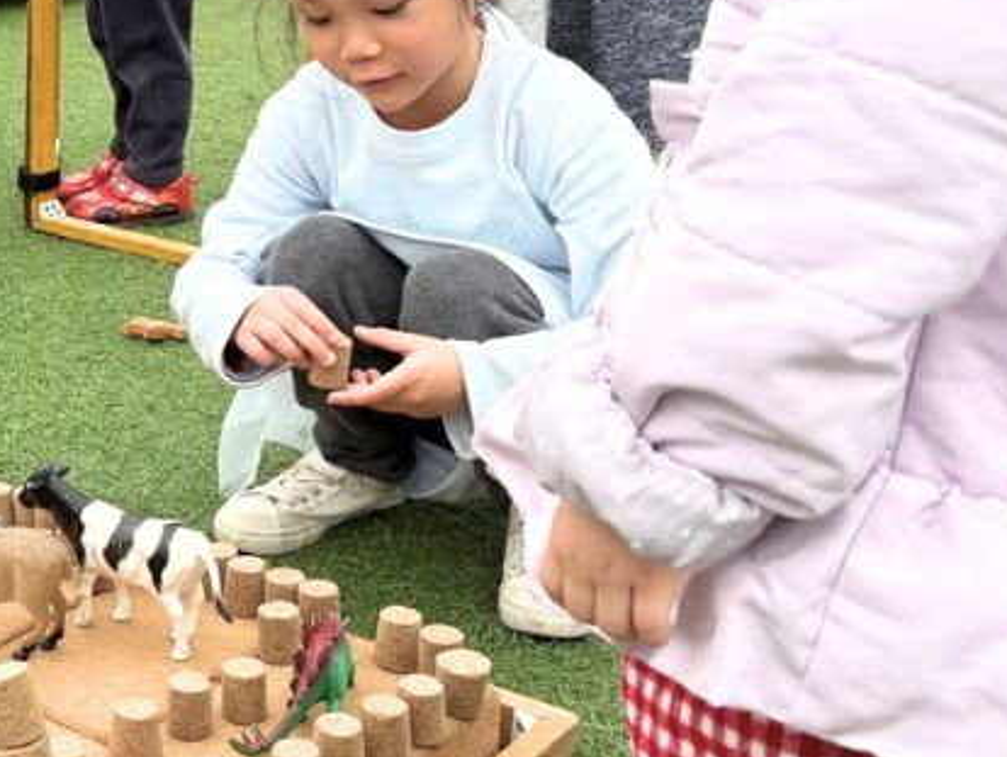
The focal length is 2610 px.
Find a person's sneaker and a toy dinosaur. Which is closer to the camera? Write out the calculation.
Person's sneaker: pixel (300, 507), depth: about 248.7 cm
Toy dinosaur: pixel (310, 680), depth: about 201.6 cm
Comparison: 201.6 < 248.7
Closer to the camera: toy dinosaur
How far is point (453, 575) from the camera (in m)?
2.430
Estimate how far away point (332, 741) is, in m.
1.946
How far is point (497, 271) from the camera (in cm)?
229.9
